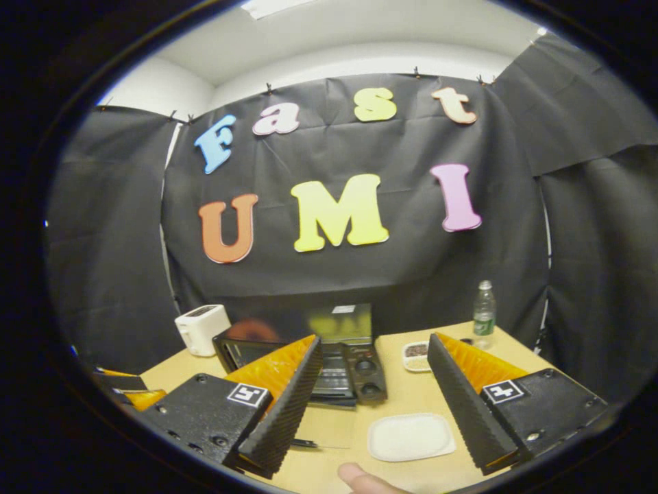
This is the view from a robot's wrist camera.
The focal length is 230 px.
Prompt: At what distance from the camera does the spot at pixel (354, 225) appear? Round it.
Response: Around 80 centimeters

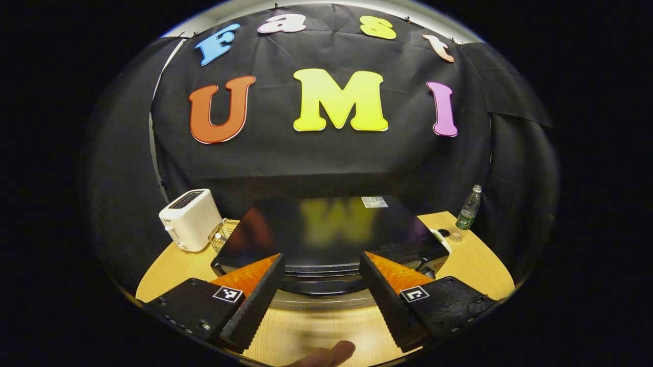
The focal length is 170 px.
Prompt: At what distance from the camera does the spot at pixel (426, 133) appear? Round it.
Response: Around 50 centimeters

